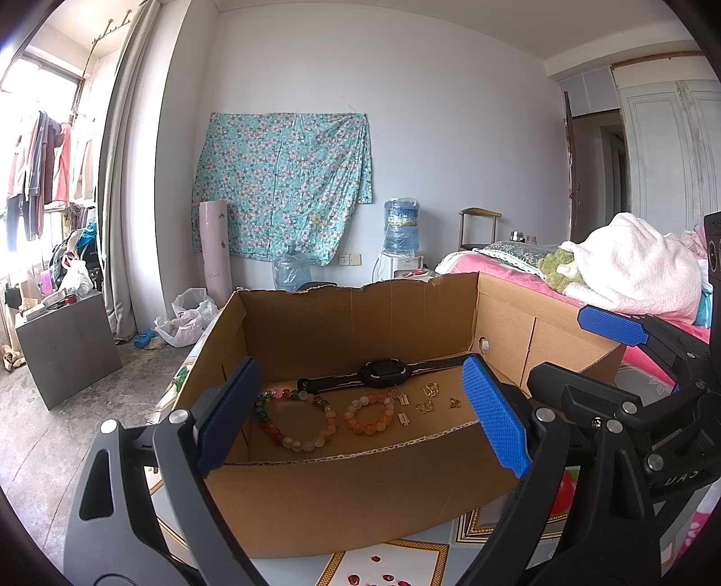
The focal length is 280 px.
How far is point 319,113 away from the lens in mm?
1795

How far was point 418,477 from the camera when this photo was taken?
0.333 ft

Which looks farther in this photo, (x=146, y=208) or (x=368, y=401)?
(x=146, y=208)

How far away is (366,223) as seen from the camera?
6.927ft

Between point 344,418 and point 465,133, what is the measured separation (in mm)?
2340

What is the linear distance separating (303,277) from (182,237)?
957 millimetres

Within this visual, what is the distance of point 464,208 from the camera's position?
82.49 inches

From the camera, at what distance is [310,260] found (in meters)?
2.092

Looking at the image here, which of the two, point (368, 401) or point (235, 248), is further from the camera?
point (235, 248)

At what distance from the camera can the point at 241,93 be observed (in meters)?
1.625

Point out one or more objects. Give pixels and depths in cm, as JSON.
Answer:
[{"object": "box", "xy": [361, 487], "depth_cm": 9.6}]

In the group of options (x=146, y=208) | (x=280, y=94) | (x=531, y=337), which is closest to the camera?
(x=531, y=337)

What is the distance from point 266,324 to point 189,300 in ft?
5.376

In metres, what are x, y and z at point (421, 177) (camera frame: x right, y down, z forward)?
(0.457, -0.880, 2.024)

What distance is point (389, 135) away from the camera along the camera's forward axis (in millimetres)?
1918

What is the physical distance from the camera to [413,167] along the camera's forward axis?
200.0cm

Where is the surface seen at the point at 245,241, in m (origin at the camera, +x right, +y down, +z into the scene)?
(-0.899, -0.364, 1.958)

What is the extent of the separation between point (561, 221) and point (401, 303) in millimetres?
2651
